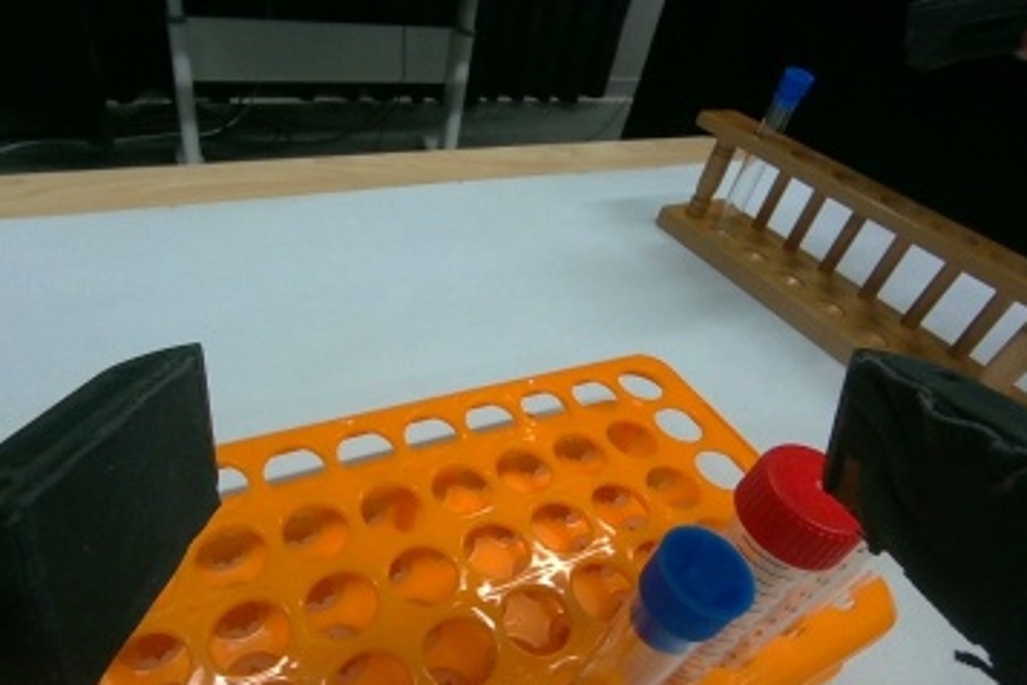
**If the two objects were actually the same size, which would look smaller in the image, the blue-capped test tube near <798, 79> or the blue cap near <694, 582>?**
the blue-capped test tube

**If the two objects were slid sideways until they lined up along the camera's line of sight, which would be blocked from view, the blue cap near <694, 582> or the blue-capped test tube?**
the blue-capped test tube

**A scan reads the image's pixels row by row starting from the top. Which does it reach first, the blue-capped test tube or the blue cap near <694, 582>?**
the blue-capped test tube

